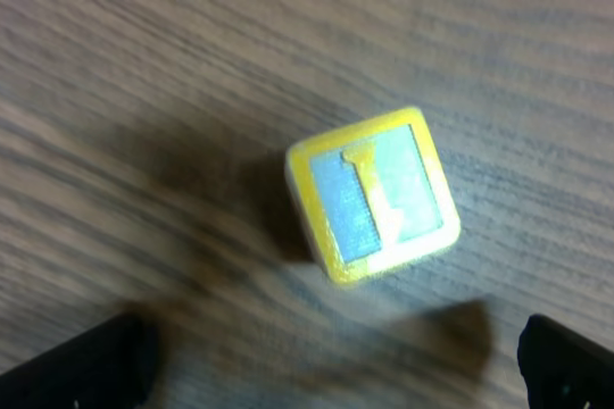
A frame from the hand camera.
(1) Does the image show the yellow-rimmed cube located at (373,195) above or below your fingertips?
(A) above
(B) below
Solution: (A)
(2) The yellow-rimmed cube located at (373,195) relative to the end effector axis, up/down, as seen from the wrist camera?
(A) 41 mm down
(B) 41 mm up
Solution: (B)
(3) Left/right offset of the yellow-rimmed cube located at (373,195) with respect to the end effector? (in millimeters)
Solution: 11 mm to the right
